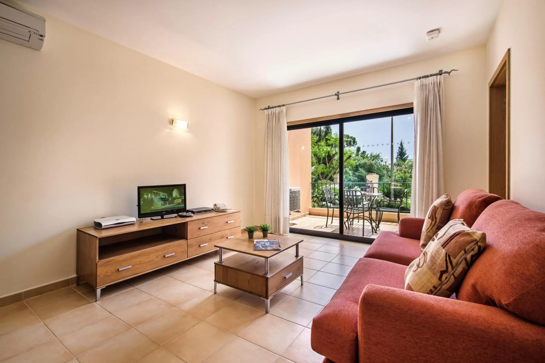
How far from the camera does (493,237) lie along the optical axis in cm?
104

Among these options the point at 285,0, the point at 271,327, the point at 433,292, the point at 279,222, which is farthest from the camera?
the point at 279,222

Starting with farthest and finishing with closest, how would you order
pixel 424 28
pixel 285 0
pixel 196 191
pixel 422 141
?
pixel 196 191
pixel 422 141
pixel 424 28
pixel 285 0

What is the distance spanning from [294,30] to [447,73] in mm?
2145

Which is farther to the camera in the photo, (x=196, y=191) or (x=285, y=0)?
(x=196, y=191)

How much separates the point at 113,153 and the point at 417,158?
3912 millimetres

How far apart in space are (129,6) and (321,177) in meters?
3.65

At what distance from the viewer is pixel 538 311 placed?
0.74m

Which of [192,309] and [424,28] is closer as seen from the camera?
[192,309]

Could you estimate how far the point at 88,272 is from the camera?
238cm

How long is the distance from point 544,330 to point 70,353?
7.81 ft

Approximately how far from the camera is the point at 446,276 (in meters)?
1.08

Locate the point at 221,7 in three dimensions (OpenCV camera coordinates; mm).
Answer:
(-491, -1676, 2340)

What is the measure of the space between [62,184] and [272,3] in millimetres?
2777

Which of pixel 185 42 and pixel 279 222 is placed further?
pixel 279 222

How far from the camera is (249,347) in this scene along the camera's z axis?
162cm

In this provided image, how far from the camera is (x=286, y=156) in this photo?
4.61 metres

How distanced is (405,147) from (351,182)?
3.25 ft

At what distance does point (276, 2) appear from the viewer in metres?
2.28

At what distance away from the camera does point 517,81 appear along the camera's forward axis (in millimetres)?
1901

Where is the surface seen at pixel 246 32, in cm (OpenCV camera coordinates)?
(-29, -168, 275)

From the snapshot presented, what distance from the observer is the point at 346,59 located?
3.39 meters

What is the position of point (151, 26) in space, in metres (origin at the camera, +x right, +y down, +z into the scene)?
(-1.30, -1.68, 2.63)
